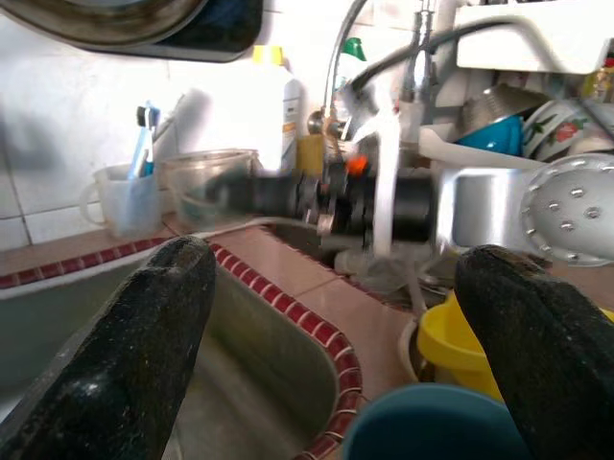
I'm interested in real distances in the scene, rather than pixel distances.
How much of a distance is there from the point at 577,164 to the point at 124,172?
461 millimetres

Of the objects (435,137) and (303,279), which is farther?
(435,137)

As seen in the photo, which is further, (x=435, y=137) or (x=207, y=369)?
(x=435, y=137)

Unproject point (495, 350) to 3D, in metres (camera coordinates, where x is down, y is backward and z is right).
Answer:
(0.026, -0.082, 0.040)

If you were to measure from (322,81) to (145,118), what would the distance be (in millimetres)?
340

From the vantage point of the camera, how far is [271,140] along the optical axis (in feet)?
1.683

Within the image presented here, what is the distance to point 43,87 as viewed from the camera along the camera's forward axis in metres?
0.406

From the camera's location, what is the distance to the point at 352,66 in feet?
2.018

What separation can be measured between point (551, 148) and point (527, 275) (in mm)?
723

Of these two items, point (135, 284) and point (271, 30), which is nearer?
point (135, 284)

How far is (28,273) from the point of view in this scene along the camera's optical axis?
0.390m

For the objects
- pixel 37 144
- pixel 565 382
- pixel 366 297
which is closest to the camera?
pixel 565 382

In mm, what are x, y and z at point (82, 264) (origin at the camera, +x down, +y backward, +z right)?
(38, -415, -246)

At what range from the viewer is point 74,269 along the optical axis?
0.406m

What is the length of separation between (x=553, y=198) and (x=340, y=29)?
49.6cm

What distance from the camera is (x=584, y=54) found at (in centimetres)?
54.4

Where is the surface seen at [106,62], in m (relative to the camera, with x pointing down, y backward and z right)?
(-0.189, -0.435, -0.232)

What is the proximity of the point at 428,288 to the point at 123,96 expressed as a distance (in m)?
0.525

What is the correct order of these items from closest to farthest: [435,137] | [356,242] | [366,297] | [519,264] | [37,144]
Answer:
1. [519,264]
2. [356,242]
3. [366,297]
4. [37,144]
5. [435,137]

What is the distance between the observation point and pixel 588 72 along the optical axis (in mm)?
553

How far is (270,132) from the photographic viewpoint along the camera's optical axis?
0.509 metres

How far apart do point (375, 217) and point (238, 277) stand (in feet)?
0.741

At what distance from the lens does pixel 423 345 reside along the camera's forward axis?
0.762 ft
